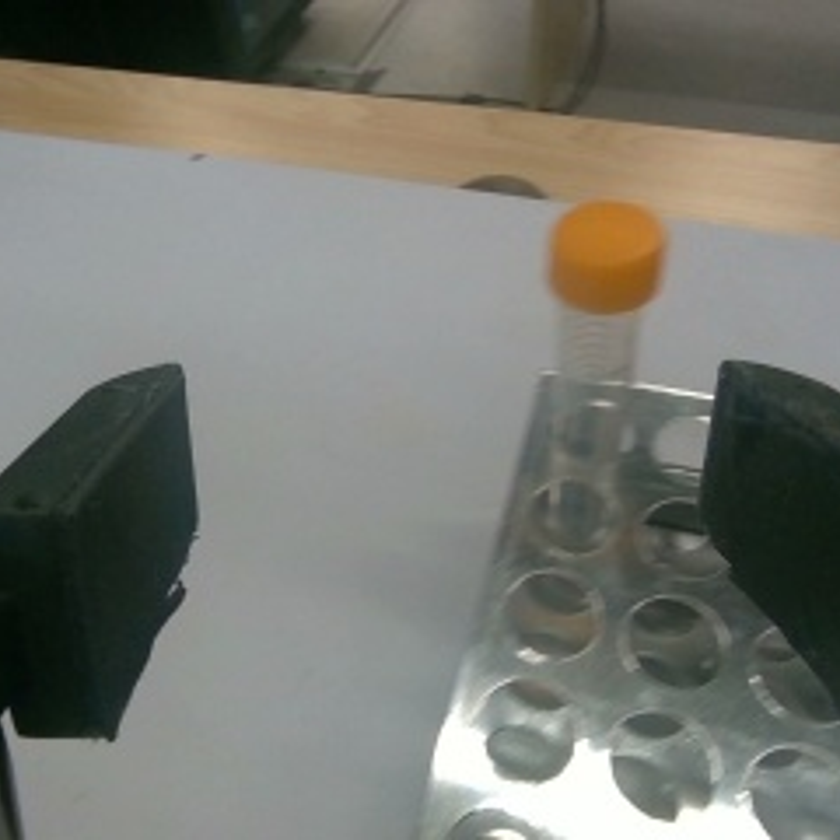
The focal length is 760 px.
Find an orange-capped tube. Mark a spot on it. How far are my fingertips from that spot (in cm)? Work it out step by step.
Where the fingertips would meet: at (454, 478), depth ≈ 11.2 cm
Orange-capped tube: at (610, 239), depth ≈ 13.5 cm
Ahead = object depth - fingertip depth = 13.5 - 11.2 = 2.3 cm
Right of the fingertips ≈ 3.0 cm
Down from the fingertips ≈ -4.1 cm
Total distance = √(ahead² + right² + down²) = √(2.3² + 3.0² + (-4.1)²) = 5.6 cm
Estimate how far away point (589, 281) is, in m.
0.135
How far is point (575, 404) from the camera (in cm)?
17.6
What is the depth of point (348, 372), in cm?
29.2
